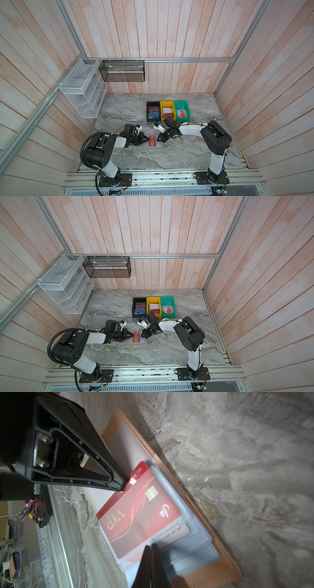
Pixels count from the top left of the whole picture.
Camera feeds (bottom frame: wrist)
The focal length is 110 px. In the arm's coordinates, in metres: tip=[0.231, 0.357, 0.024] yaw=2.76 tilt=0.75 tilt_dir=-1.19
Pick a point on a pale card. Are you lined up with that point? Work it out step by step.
Pale card: at (178, 530)
Where the gripper would land if it went straight down: (155, 545)
Offset right in the picture ≈ 0.027 m
Offset up in the picture ≈ 0.019 m
Picture right, in the arm's axes = (cos(yaw), sin(yaw)) = (cos(2.76), sin(2.76)) = (-0.928, 0.372)
Picture up, in the arm's axes = (-sin(yaw), cos(yaw)) = (-0.372, -0.928)
Move = offset right × picture right + offset up × picture up = 0.027 × (-0.928, 0.372) + 0.019 × (-0.372, -0.928) = (-0.032, -0.008) m
New position = tip + move = (0.231, 0.357) + (-0.032, -0.008) = (0.199, 0.349) m
Distance to move = √((-0.032)² + (-0.008)²) = 0.033 m
Lined up (within 0.02 m)? 0.033 ≥ 0.02, so no
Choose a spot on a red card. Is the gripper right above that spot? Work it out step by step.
Red card: at (139, 510)
Where the gripper would land if it went straight down: (155, 545)
Offset right in the picture ≈ -0.007 m
Offset up in the picture ≈ 0.032 m
Picture right, in the arm's axes = (cos(yaw), sin(yaw)) = (cos(2.76), sin(2.76)) = (-0.928, 0.372)
Picture up, in the arm's axes = (-sin(yaw), cos(yaw)) = (-0.372, -0.928)
Move = offset right × picture right + offset up × picture up = -0.007 × (-0.928, 0.372) + 0.032 × (-0.372, -0.928) = (-0.005, -0.032) m
New position = tip + move = (0.231, 0.357) + (-0.005, -0.032) = (0.226, 0.325) m
Distance to move = √((-0.005)² + (-0.032)²) = 0.032 m
Lined up (within 0.02 m)? 0.032 ≥ 0.02, so no
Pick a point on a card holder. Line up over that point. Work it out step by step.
Card holder: at (225, 570)
Where the gripper would land if it went straight down: (155, 545)
Offset right in the picture ≈ 0.056 m
Offset up in the picture ≈ -0.001 m
Picture right, in the arm's axes = (cos(yaw), sin(yaw)) = (cos(2.76), sin(2.76)) = (-0.928, 0.372)
Picture up, in the arm's axes = (-sin(yaw), cos(yaw)) = (-0.372, -0.928)
Move = offset right × picture right + offset up × picture up = 0.056 × (-0.928, 0.372) + (-0.001) × (-0.372, -0.928) = (-0.052, 0.022) m
New position = tip + move = (0.231, 0.357) + (-0.052, 0.022) = (0.179, 0.379) m
Distance to move = √((-0.052)² + 0.022²) = 0.056 m
Lined up before moving (within 0.02 m)? 0.056 ≥ 0.02, so no
